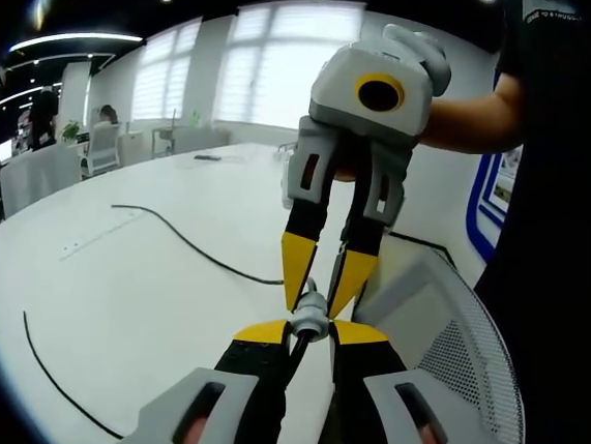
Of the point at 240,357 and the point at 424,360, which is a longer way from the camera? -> the point at 424,360
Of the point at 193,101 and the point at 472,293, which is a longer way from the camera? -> the point at 193,101
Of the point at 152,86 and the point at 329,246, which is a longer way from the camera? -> the point at 152,86
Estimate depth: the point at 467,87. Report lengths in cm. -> 150.2 cm
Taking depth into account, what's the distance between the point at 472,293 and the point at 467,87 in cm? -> 266.0 cm
